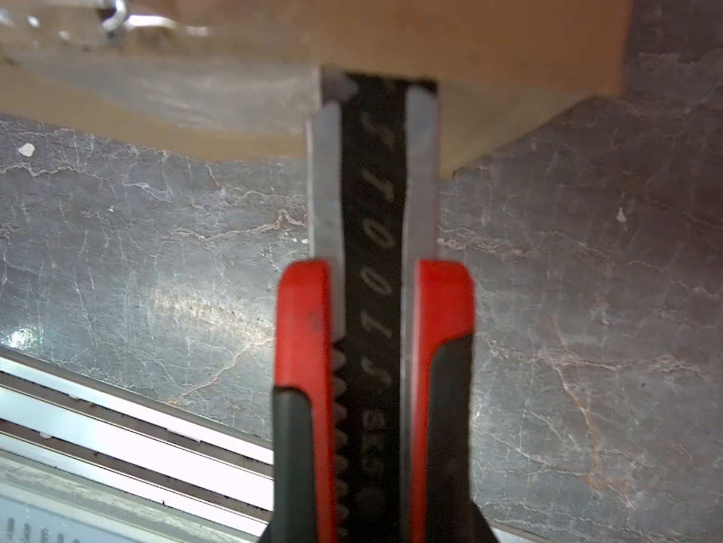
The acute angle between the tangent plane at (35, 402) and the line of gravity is 88°.
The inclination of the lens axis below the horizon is 81°.
